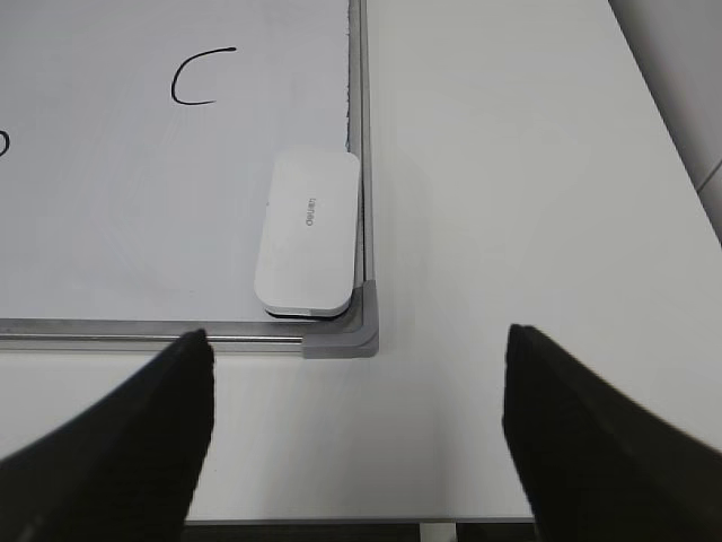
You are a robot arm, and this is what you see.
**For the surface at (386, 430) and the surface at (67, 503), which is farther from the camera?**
In this photo, of the surface at (386, 430) and the surface at (67, 503), the more distant one is the surface at (386, 430).

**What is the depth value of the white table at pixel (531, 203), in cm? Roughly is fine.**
The depth of the white table at pixel (531, 203) is 42 cm.

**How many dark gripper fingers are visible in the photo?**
Two.

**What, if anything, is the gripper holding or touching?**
The gripper is not holding or touching anything.

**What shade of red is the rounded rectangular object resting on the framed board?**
It is white, not red.

